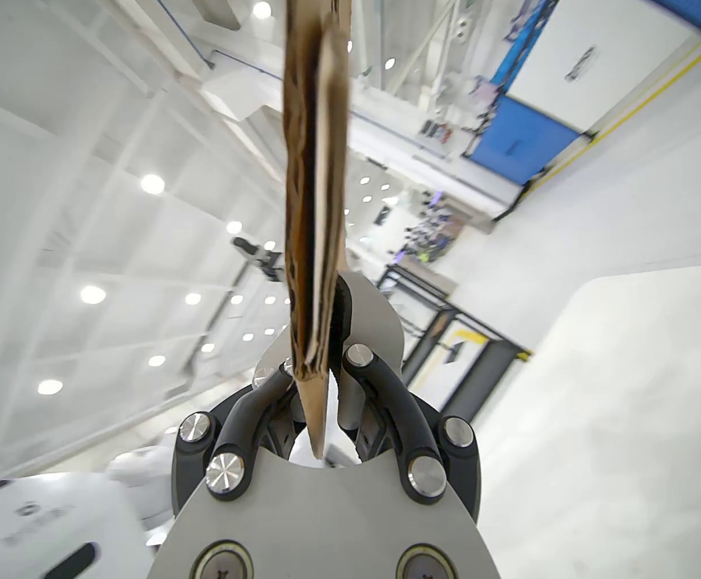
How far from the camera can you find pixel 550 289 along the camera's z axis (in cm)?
204.8

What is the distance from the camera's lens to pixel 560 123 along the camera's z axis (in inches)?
114.01

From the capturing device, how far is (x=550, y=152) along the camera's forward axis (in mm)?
3311

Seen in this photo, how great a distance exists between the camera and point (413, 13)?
12.887ft

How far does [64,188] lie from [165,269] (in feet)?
4.99

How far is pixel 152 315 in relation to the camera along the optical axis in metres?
3.86

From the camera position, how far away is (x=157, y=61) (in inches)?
103.44

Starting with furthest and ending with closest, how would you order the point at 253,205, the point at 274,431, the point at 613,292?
1. the point at 253,205
2. the point at 613,292
3. the point at 274,431

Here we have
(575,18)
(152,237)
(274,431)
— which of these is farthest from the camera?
(152,237)

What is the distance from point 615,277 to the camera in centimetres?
49.6

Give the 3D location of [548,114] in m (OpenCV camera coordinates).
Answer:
(2.119, -1.871, 2.880)

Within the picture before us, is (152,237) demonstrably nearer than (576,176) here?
No

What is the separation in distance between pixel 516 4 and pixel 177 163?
484.0 centimetres

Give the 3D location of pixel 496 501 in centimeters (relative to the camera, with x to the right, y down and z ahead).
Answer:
(24.0, 35.3, 45.2)

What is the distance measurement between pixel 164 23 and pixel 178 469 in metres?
3.75

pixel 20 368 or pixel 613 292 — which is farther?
pixel 20 368

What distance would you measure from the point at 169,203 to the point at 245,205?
1247 millimetres

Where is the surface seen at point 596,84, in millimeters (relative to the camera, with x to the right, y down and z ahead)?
(2197, -1818, 2307)

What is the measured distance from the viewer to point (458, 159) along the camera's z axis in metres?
4.15

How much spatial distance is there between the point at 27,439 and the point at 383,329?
533.2 centimetres

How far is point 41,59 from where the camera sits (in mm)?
1881

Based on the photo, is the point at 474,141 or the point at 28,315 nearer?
the point at 28,315

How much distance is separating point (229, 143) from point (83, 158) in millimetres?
1752
